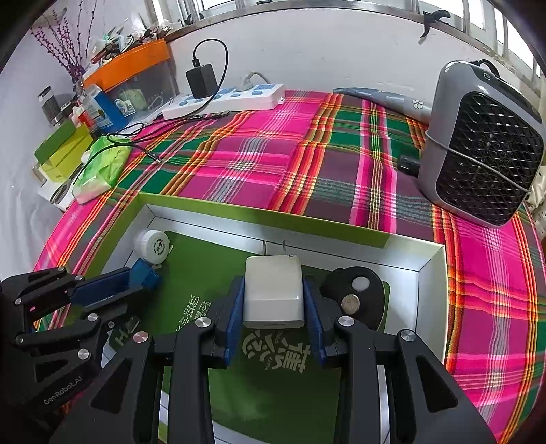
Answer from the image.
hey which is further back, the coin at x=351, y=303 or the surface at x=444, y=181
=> The surface at x=444, y=181
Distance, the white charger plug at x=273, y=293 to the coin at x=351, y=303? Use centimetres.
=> ~4.1 cm
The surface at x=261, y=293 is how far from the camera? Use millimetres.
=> ~108 mm
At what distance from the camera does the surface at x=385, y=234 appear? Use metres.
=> ~0.103 m
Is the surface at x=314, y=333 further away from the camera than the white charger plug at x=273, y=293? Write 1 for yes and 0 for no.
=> 0
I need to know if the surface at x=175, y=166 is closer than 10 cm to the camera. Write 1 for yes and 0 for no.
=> 0
